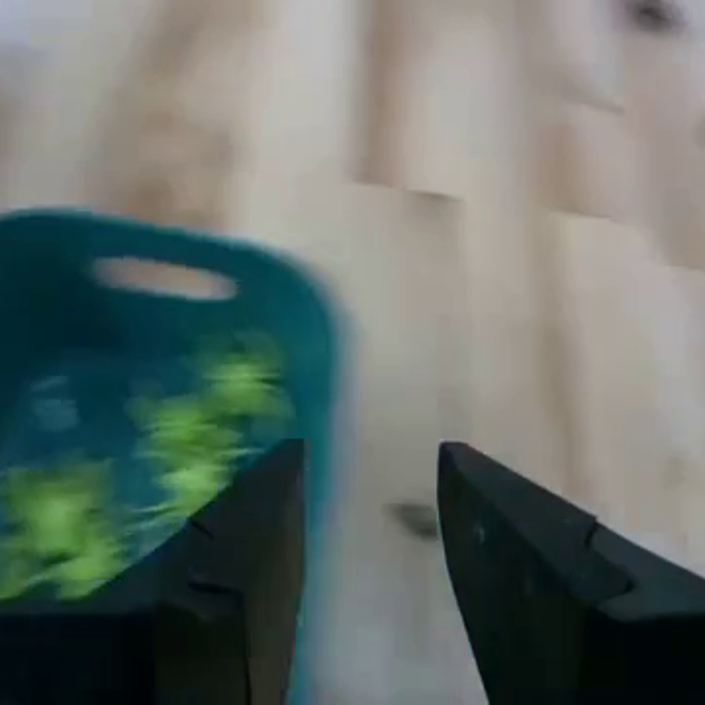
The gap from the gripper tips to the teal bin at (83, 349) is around 12.1 cm.
